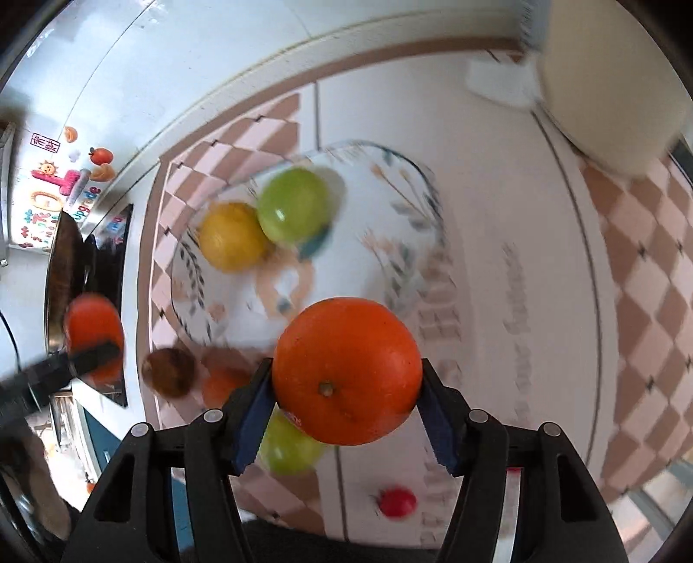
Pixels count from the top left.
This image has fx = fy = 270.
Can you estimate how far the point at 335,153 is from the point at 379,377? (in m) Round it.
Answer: Straight line: 0.19 m.
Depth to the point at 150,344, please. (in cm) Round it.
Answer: Roughly 31 cm.
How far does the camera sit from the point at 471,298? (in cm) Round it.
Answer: That's 18 cm.
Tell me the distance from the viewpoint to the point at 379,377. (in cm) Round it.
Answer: Somewhere near 9 cm.
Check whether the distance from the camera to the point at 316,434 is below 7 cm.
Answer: No
